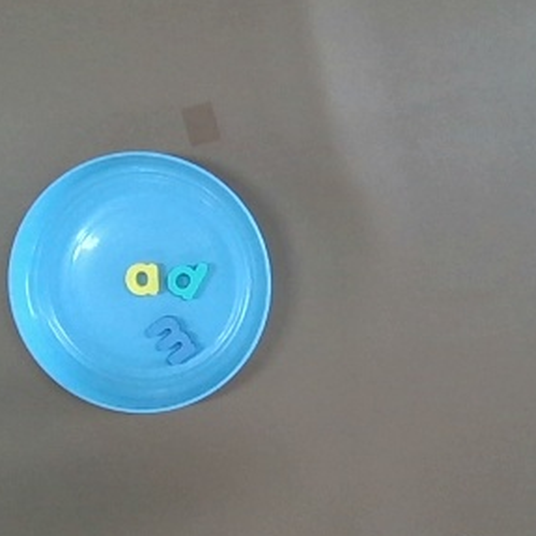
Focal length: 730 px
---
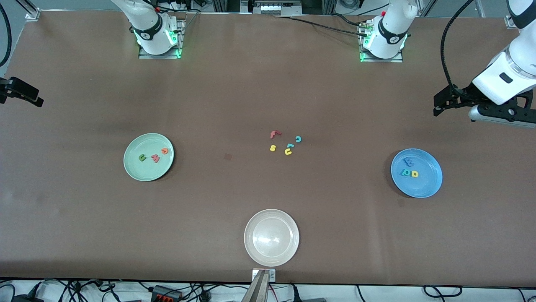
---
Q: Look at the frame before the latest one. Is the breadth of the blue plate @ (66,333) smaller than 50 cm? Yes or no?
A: yes
